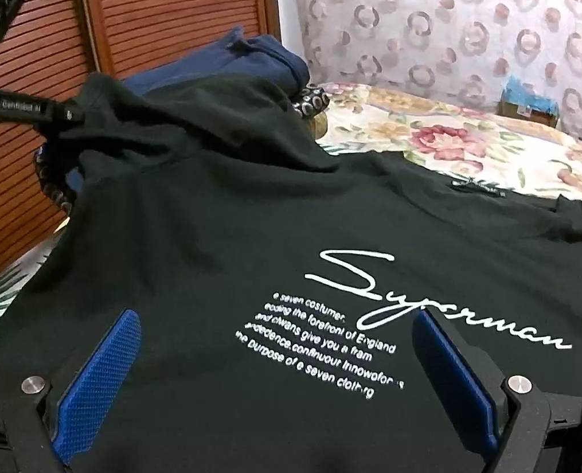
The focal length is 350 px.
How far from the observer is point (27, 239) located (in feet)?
2.573

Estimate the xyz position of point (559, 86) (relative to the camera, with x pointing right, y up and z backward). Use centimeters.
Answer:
(141.3, 74.4, -134.6)

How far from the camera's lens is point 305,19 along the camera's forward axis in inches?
75.08

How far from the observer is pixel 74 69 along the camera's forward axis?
71.6 cm

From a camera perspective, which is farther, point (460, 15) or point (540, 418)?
point (460, 15)

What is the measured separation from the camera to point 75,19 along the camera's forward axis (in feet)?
2.158

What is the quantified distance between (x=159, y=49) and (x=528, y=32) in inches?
67.76

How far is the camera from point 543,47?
1.289 metres

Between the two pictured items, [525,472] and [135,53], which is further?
[135,53]

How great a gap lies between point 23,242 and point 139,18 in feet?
2.353

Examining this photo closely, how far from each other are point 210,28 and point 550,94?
5.513 ft

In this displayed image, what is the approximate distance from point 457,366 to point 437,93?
6.689 feet

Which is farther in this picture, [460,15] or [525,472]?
[460,15]

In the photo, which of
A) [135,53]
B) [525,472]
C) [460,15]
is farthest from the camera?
[460,15]

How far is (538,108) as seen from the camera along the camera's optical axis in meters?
1.375

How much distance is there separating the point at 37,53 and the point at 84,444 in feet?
2.988

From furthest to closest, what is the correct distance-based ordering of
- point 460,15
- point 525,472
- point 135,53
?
point 460,15, point 135,53, point 525,472

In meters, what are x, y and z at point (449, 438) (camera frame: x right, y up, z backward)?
(0.100, -0.127, -0.182)

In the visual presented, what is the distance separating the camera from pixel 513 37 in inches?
53.55

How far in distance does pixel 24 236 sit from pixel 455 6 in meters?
2.096

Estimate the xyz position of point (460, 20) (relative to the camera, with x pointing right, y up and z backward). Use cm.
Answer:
(90.3, 110.6, -147.0)

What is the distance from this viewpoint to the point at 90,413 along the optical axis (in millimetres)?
73

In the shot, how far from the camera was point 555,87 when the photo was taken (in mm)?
1363
